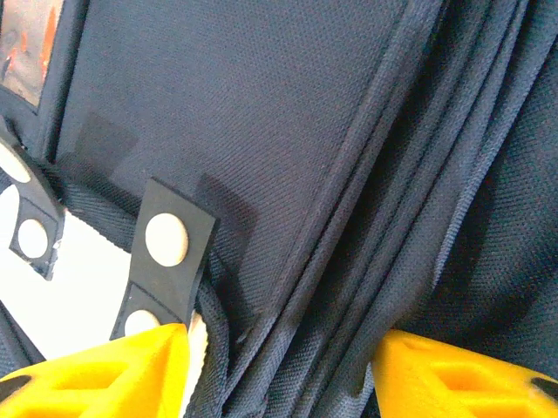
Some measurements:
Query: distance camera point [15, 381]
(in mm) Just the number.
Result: 63
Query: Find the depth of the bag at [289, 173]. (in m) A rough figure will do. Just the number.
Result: 0.09
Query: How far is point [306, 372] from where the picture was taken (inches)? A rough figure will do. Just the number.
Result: 4
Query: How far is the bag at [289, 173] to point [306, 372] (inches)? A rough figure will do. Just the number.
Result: 2
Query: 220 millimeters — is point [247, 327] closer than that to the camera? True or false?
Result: True
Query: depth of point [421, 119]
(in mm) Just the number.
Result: 76
